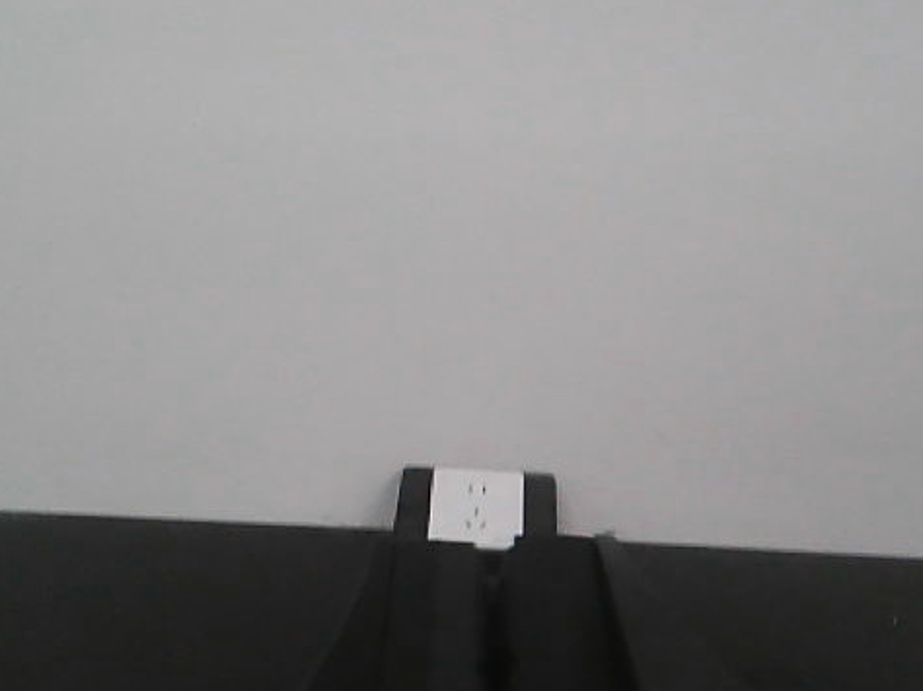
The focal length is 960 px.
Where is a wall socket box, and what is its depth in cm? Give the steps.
Location: (478, 503)
Endpoints: (432, 506), (523, 511)
Apparent size = √((523 - 432)² + (511 - 506)²) = 91 px
True size ≈ 8.4 cm
Distance from the camera = focal length · true size / apparent size = 960 · 8.4 / 91 = 88.6 cm
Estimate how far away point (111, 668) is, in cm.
69.8
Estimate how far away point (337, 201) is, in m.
0.870
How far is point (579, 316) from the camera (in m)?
0.891
